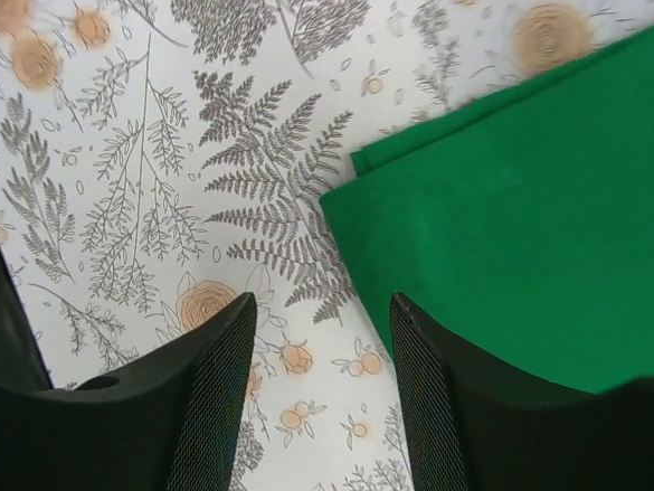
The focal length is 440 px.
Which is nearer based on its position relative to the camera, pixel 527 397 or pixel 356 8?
pixel 527 397

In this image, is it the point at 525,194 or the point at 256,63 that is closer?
the point at 525,194

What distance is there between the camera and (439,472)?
8.1cm

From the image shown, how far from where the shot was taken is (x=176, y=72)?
24.3 cm

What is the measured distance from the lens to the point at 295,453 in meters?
0.268

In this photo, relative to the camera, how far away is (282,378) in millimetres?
263

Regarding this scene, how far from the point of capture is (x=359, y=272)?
0.232 meters

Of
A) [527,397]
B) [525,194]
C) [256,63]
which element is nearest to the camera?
[527,397]

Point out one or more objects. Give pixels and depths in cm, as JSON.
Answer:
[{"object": "floral-patterned desk", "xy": [135, 140], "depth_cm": 25.0}, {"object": "folded green t-shirt", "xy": [527, 228], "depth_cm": 22.0}]

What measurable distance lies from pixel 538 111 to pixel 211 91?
0.171 metres

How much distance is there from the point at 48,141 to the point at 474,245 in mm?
247

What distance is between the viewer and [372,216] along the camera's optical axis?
22.5 centimetres

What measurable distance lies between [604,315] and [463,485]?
19.2 cm

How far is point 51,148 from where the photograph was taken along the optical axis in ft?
0.833

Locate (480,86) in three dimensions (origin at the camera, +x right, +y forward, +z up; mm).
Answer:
(81, 233, 84)

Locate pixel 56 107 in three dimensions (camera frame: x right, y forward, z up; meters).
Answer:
(-0.156, 0.251, 0.079)

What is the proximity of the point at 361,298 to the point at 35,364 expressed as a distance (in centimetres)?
21.1

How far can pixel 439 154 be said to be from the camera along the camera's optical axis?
21.9 centimetres
